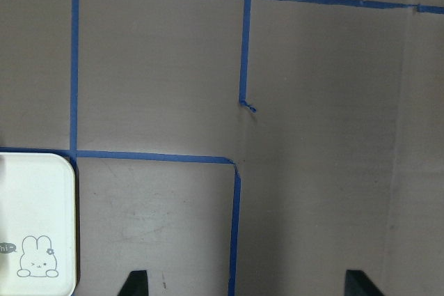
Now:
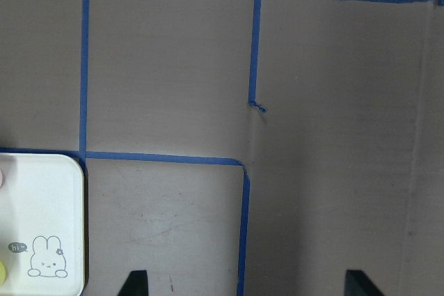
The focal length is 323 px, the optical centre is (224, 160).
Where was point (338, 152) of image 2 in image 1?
[325, 150]
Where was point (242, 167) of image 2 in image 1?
[233, 165]
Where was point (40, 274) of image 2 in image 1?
[30, 274]
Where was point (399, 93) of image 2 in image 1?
[381, 94]
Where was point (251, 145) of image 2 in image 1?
[242, 143]
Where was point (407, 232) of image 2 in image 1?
[389, 226]
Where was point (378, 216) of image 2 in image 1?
[362, 212]
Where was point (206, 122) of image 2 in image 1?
[197, 121]
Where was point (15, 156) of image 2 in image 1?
[3, 155]
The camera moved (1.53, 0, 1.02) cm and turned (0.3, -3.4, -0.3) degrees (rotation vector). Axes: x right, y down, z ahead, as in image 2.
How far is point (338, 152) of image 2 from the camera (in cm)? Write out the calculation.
In image 1: (325, 150)
Lens distortion: small
Corrected for the turn = (325, 150) rotated by (-0.3, 3.4, 0.3) degrees = (346, 152)
Shift in x = 346 - 338 = 8 px, too small to triangulate
Depth by eye: about 46.6 cm
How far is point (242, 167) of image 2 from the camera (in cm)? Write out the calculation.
In image 1: (233, 165)
Lens distortion: small
Corrected for the turn = (233, 165) rotated by (-0.3, 3.4, 0.3) degrees = (252, 167)
Shift in x = 252 - 242 = 10 px
Pixels from centre = 252 - 224 = 28 px
Depth = (focal length * move right - pixels from centre * move ahead) / shift = (323 * 1.53 - 28 * 1.02) / 10 = (494.19 - 28.56) / 10 = 465.63 / 10 = 46.6 cm
